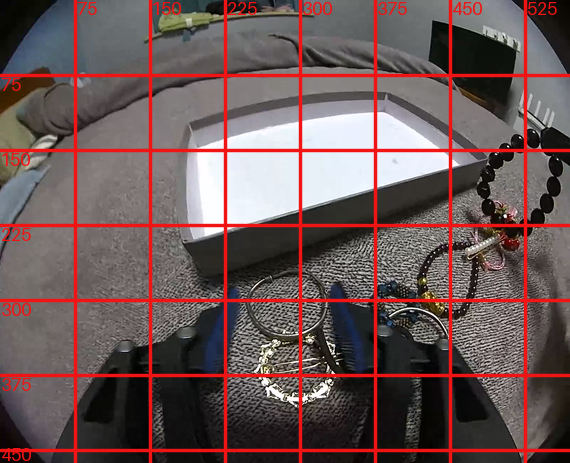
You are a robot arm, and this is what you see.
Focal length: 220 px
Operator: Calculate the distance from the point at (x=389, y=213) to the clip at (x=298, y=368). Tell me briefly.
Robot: Roughly 115 millimetres.
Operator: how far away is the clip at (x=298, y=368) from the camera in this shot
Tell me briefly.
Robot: It's 92 millimetres away.
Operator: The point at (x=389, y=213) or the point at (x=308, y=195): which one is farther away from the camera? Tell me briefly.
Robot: That's the point at (x=308, y=195).
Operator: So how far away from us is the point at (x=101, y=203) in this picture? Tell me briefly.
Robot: Maybe 188 millimetres.
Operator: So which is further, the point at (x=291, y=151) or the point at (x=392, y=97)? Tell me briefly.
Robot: I'd go with the point at (x=392, y=97).
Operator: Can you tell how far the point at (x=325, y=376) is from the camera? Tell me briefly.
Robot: I'd estimate 88 millimetres.
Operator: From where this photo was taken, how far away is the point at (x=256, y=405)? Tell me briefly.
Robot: About 78 millimetres.
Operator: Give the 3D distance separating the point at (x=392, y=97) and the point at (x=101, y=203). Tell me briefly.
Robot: Roughly 418 millimetres in a straight line.
